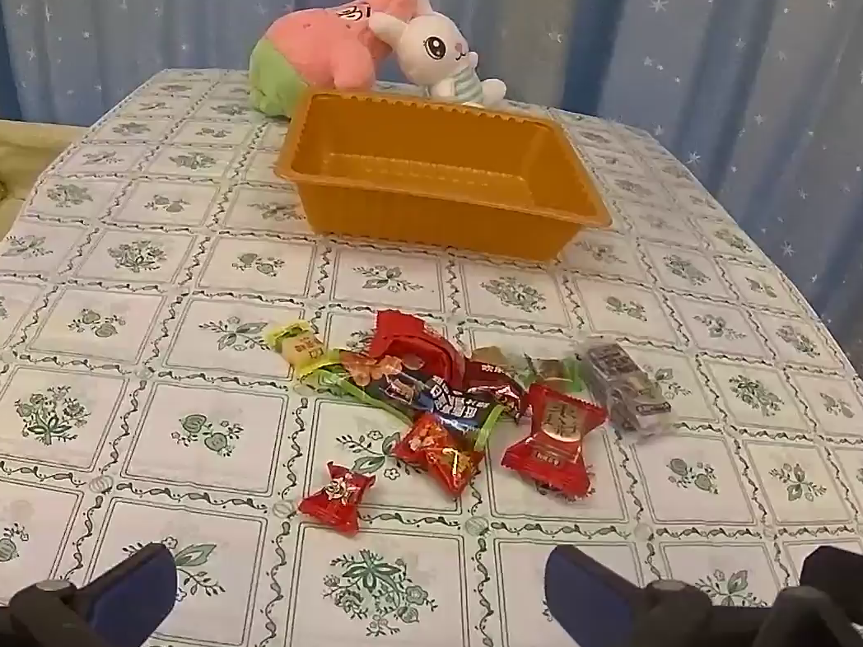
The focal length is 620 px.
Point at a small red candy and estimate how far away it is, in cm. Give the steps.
Pixel: (340, 497)
Endpoints: (325, 525), (345, 467)
Size in pixels = √((345 - 325)² + (525 - 467)²) = 61 px
Physical size ≈ 3.3 cm
Distance = focal length × physical size / size in pixels = 620 × 3.3 / 61 = 33.5 cm
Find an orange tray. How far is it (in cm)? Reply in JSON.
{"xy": [437, 199], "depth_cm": 44.8}
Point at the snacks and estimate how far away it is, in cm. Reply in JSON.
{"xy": [437, 401], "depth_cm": 35.8}
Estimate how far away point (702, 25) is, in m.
0.739
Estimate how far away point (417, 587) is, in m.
0.292
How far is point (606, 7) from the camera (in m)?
0.802
